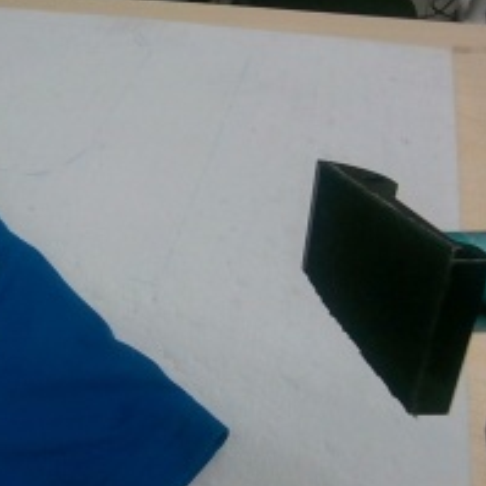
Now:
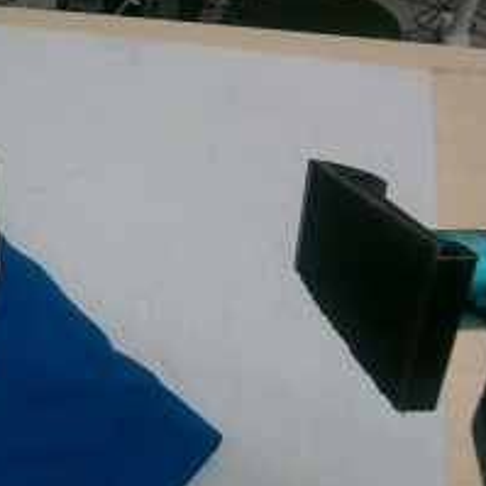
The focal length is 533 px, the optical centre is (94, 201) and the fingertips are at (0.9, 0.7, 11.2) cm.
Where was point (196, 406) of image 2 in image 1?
[202, 399]
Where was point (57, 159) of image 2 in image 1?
[59, 143]
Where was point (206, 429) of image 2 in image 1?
[212, 423]
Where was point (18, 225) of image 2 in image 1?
[17, 211]
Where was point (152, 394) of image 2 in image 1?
[156, 386]
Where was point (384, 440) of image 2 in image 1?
[403, 436]
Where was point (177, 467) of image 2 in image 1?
[180, 463]
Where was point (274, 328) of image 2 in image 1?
[285, 317]
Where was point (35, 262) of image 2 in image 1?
[34, 248]
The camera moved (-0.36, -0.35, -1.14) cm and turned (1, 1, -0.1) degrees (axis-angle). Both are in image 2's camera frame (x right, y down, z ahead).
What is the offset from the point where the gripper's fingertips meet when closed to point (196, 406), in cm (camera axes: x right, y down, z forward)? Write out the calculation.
Match in image 1: (202, 399)
Lens distortion: small
With the camera's turn undone = (202, 399) rotated by (-1, -1, 0.1) degrees = (193, 409)
Parallax in x = 193 - 196 = -3 px, too small to triangulate
Estimated depth ~ 21.1 cm
Right of the camera = (x - centre x) * depth / focal length = (196 - 94) * 21.1 / 533 = 4.0 cm
Down from the camera = (y - centre y) * depth / focal length = (406 - 201) * 21.1 / 533 = 8.1 cm
From the fingertips = (right, down, depth) - fingertips = (4.0, 8.1, 21.1) - (0.9, 0.7, 11.2) = (3.1, 7.4, 9.9) cm
Between the fingers? no
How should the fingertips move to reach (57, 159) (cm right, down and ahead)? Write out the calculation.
Match in image 1: (59, 143)
Lens distortion: small
With the camera's turn undone = (59, 143) rotated by (-1, -1, 0.1) degrees = (50, 152)
Parallax in x = 50 - 57 = -7 px, too small to triangulate
Estimated depth ~ 33.8 cm
Right of the camera = (x - centre x) * depth / focal length = (57 - 94) * 33.8 / 533 = -2.3 cm
Down from the camera = (y - centre y) * depth / focal length = (159 - 201) * 33.8 / 533 = -2.7 cm
From the fingertips = (right, down, depth) - fingertips = (-2.3, -2.7, 33.8) - (0.9, 0.7, 11.2) = (-3.2, -3.4, 22.6) cm
Between the fingers? no
